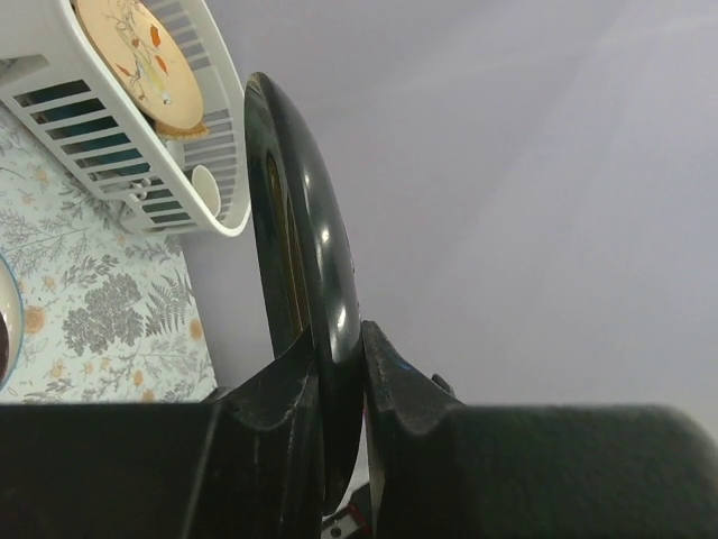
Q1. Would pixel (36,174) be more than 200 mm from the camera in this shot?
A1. yes

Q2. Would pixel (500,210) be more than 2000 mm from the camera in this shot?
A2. no

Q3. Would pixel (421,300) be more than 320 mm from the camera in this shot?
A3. yes

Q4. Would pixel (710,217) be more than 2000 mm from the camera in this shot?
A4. no

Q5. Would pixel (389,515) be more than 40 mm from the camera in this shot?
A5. yes

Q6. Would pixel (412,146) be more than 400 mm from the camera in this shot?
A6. yes

